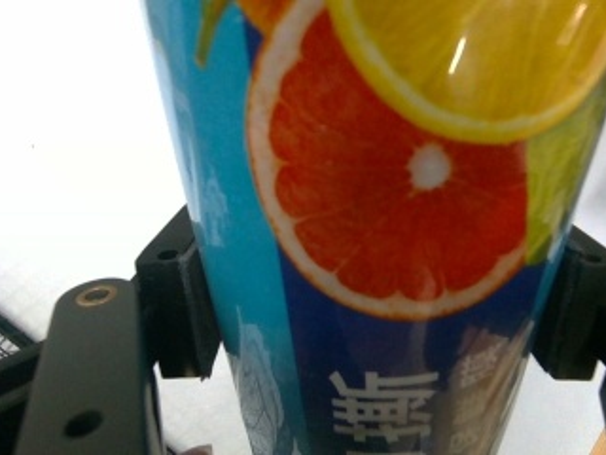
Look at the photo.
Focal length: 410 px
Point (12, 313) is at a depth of 25 cm.
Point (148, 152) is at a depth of 26 cm.
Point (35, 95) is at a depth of 27 cm.
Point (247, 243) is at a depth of 6 cm.
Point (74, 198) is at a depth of 26 cm.
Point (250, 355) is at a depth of 7 cm.
